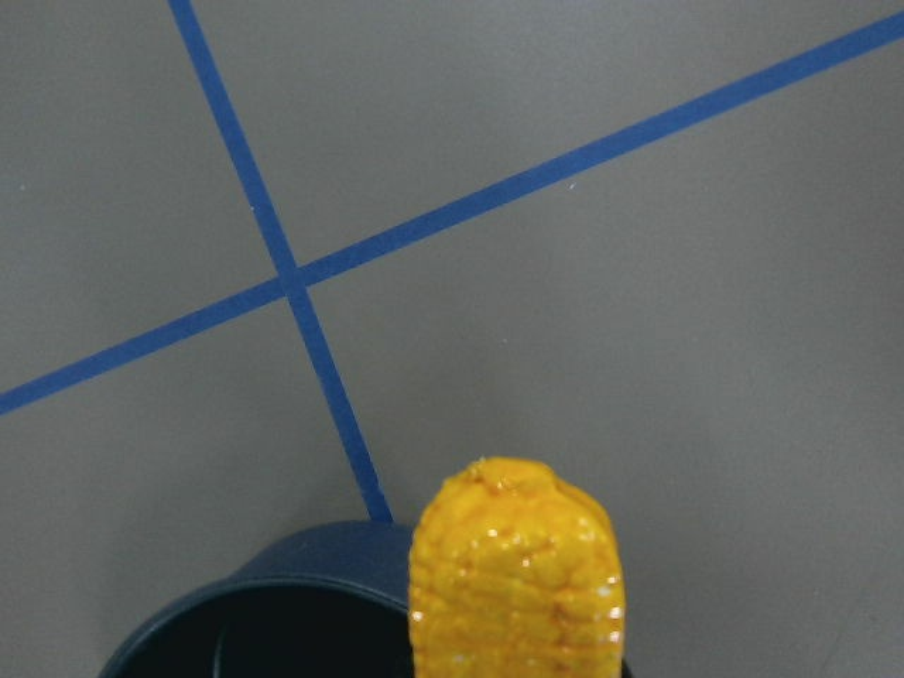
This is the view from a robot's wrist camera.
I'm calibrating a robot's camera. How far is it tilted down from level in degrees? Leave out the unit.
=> 82
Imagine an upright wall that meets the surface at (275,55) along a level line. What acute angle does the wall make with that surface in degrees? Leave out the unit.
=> 90
